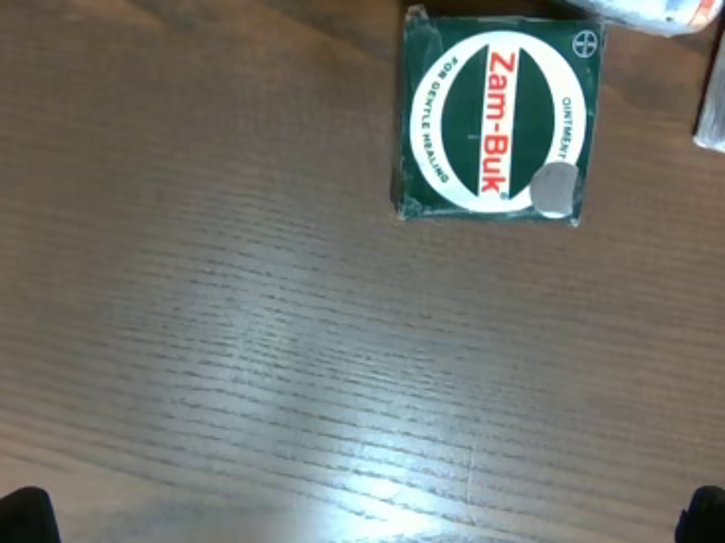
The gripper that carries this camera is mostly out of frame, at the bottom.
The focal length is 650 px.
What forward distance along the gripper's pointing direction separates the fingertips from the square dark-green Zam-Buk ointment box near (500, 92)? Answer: approx. 5.4 inches
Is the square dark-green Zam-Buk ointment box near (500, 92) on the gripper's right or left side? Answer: right
